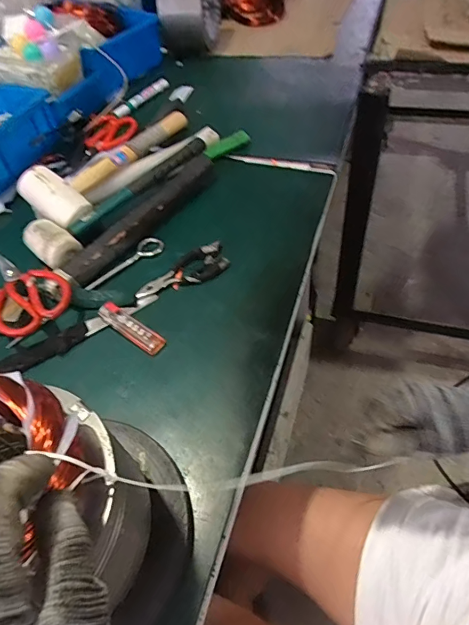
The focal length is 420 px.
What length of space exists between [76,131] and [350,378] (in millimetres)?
914

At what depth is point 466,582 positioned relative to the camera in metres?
0.415

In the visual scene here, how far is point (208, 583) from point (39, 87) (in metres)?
0.739

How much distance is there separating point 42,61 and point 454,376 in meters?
1.201

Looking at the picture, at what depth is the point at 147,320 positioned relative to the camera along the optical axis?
47.8 cm

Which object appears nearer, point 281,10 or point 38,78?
point 38,78

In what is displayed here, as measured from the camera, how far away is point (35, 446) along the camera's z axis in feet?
0.736

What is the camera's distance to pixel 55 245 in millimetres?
509

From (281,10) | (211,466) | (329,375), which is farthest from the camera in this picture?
(329,375)

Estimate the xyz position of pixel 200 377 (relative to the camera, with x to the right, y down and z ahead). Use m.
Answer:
(-0.035, 0.067, 0.433)

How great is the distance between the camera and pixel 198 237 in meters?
0.552

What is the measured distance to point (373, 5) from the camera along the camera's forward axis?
89.2cm

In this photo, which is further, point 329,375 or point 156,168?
point 329,375

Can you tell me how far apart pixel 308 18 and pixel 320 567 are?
106.4 cm

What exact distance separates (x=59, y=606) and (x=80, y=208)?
476 mm

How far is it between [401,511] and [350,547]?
0.238 feet

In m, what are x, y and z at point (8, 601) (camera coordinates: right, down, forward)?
(-0.083, 0.107, 0.155)

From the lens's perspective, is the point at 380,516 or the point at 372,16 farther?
the point at 372,16

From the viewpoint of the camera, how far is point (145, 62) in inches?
33.08

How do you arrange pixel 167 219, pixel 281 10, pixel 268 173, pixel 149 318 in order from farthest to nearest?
pixel 281 10 > pixel 268 173 > pixel 167 219 > pixel 149 318

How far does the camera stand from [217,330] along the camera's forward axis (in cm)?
47.0

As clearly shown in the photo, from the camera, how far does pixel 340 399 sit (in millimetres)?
1179

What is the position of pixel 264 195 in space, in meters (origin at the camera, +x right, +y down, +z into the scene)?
(0.042, -0.167, 0.597)
